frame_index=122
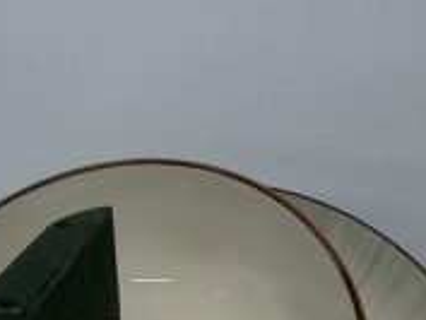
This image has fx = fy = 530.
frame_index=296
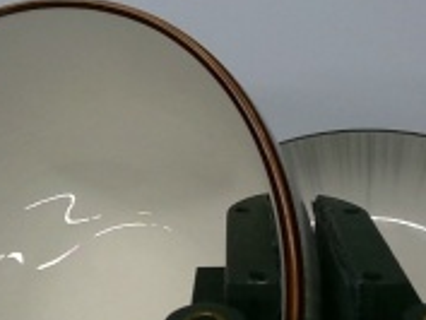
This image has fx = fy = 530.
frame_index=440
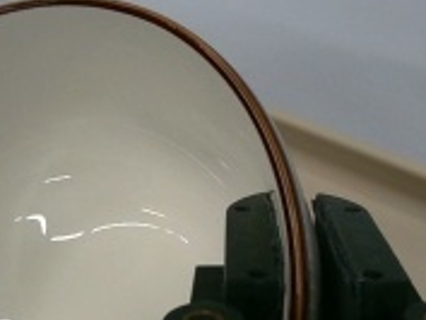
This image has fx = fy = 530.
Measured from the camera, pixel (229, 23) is 18.3cm away.
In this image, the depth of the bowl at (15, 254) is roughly 11.9cm.
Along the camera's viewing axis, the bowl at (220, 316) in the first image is 16.5cm out.
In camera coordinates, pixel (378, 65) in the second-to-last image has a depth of 25.0cm.
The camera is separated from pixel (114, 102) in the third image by 10.1cm.
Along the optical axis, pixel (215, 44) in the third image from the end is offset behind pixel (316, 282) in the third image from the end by 16.5cm.
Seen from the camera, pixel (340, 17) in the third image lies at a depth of 16.8cm.
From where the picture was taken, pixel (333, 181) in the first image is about 22.5cm away.
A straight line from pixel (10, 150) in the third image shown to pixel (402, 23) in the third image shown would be 11.7cm long.
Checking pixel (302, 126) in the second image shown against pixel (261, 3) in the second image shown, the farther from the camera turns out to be pixel (261, 3) in the second image shown.
